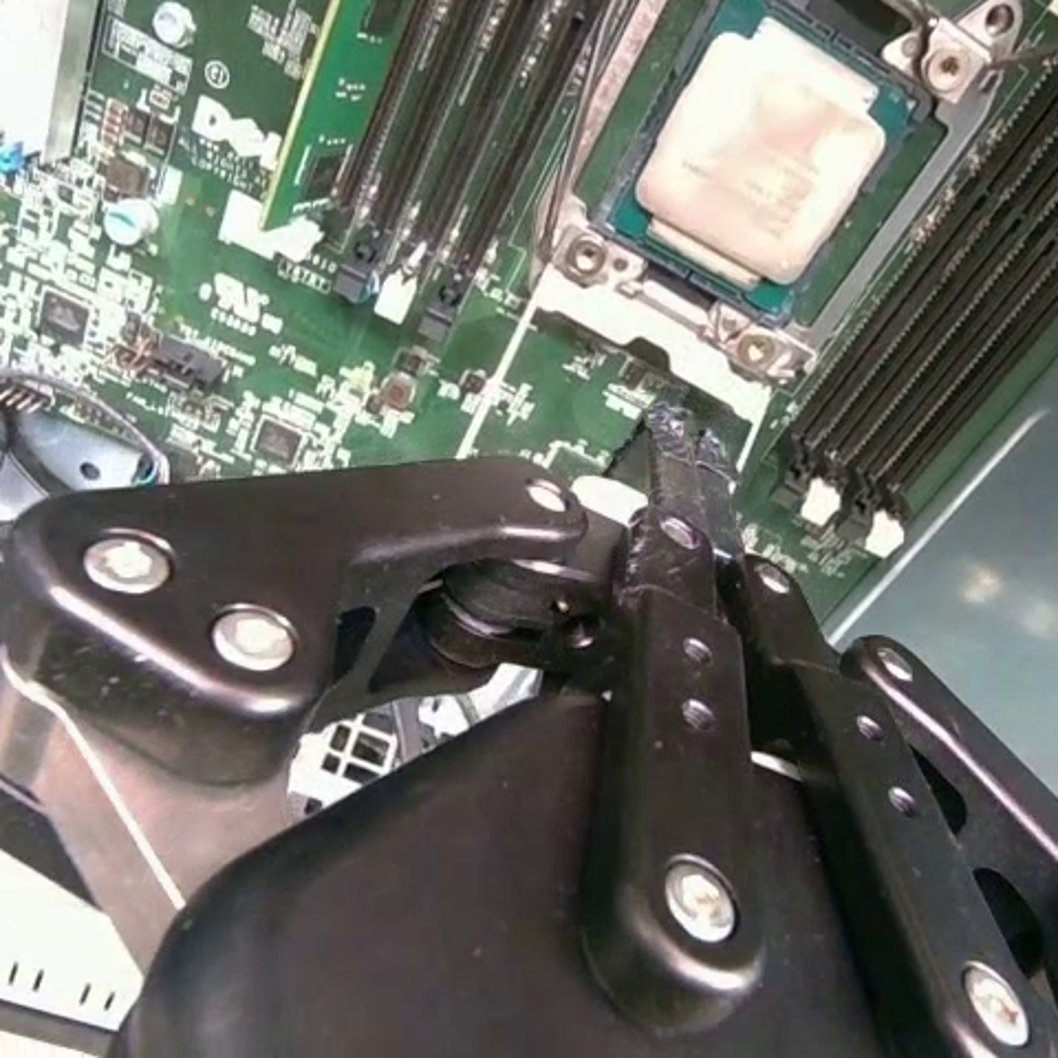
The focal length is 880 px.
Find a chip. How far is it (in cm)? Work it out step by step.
Pixel: (772, 142)
Endpoints: (676, 106), (848, 208)
Span in the image = √((848 − 676)² + (208 − 106)²) = 200 px
Real span ≈ 4.3 cm
Distance = focal length × real span ÷ span in the image = 880 × 4.3 ÷ 200 = 18.9 cm
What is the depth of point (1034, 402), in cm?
21.8
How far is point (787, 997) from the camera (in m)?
0.066
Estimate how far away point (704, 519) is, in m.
0.140
